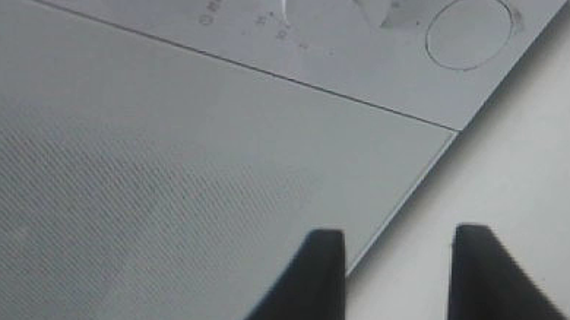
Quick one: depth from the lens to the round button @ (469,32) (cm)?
Around 27.9 centimeters
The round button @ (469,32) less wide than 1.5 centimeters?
No
